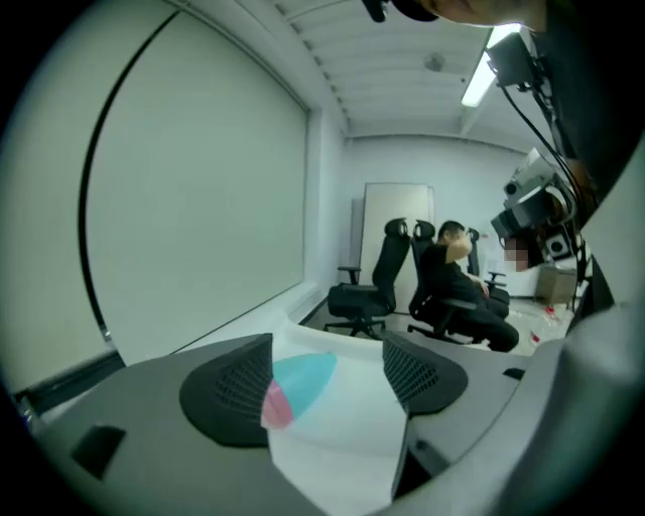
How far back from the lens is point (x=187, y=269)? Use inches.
Approximately 26.3in.
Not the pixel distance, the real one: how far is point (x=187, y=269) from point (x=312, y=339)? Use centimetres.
That's roughly 82.5cm.
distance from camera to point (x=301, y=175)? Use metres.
It's roughly 1.614m from the lens.
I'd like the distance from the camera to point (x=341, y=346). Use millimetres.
It's 312mm away.
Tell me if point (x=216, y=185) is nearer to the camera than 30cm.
nope
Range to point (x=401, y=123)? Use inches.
I'd estimate 73.0in.
